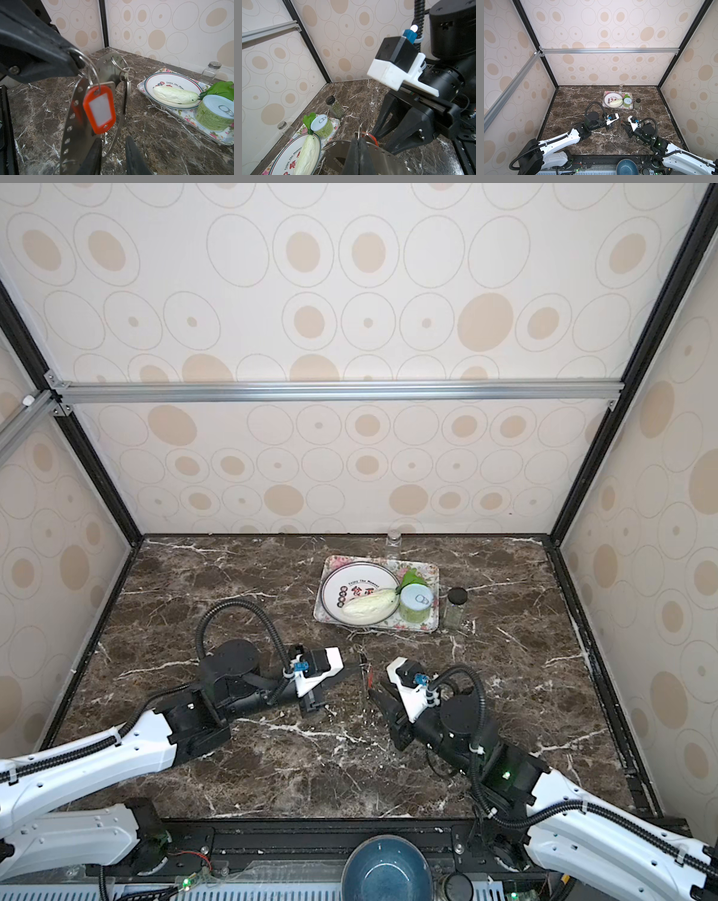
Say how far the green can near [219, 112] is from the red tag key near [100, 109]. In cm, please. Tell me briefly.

~32.8 cm

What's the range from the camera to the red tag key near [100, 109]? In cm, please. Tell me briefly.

Looks like 6.6 cm.

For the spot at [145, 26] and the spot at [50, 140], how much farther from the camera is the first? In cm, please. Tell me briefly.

Roughly 31.8 cm farther from the camera.

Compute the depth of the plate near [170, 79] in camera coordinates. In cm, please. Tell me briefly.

The camera is 43.9 cm from the plate near [170, 79].

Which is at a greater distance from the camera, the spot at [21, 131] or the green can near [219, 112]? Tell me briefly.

It's the spot at [21, 131].

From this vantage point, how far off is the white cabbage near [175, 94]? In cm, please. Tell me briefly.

Estimated at 32.4 cm.

